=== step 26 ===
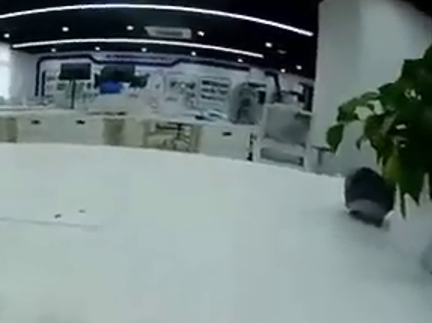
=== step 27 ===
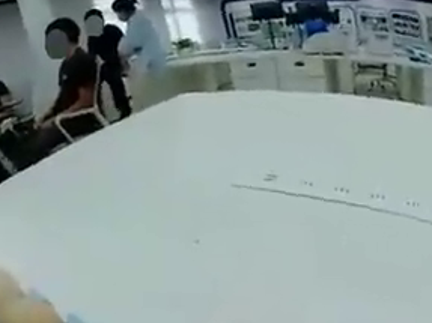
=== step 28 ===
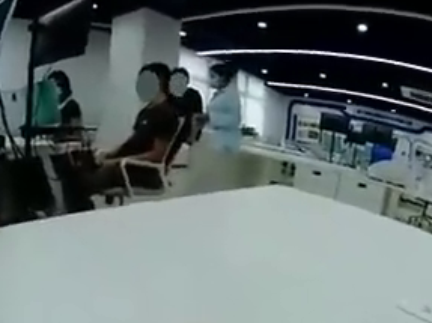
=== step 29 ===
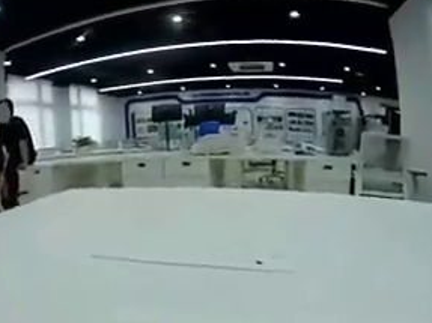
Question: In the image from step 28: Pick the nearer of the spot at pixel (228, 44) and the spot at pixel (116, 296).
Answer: The spot at pixel (116, 296)

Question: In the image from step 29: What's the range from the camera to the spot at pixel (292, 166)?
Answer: 2.76 metres

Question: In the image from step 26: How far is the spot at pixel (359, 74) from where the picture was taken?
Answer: 2.94 metres

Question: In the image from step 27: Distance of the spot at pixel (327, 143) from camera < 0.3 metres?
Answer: No

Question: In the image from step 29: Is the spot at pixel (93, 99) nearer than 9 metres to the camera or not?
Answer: Yes

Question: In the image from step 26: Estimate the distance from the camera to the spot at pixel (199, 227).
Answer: 0.38 metres

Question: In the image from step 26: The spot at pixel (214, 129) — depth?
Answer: 2.66 metres

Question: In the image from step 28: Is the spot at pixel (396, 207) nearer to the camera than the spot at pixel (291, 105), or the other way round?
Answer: The spot at pixel (396, 207)

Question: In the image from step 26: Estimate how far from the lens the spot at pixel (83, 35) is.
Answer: 5.12 metres

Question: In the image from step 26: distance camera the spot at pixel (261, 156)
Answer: 2.74 metres

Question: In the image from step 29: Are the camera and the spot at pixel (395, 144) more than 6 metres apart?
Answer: No

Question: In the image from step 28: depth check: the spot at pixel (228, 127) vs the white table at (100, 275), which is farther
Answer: The spot at pixel (228, 127)

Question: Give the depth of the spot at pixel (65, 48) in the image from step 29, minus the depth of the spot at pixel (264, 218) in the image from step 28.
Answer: 4.29 metres

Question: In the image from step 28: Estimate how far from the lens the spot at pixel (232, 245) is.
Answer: 0.41 metres

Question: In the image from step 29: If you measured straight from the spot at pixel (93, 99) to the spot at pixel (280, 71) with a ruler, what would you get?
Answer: 3.60 metres

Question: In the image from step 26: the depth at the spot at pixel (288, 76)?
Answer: 5.69 metres

